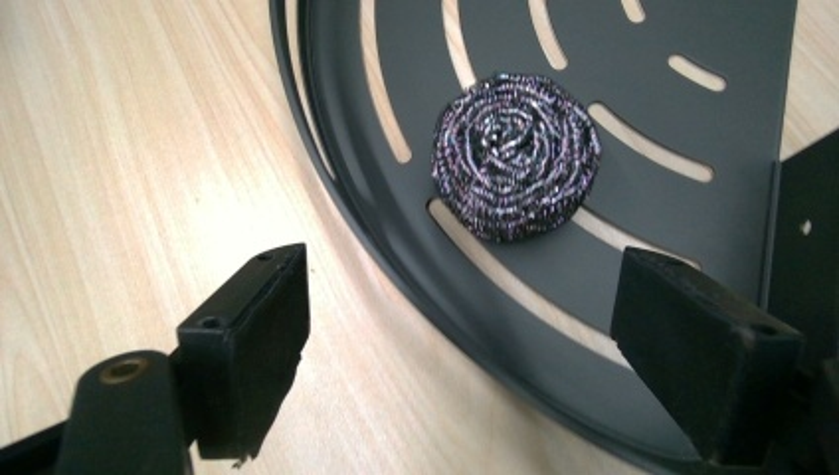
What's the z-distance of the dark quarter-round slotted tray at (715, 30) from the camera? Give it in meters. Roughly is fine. About 0.18 m
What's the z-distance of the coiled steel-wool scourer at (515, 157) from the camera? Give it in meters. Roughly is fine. About 0.14 m
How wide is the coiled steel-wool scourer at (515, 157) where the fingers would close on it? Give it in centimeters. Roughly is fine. About 6 cm
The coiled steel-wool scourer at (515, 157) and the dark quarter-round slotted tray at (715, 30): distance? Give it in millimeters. About 120 mm
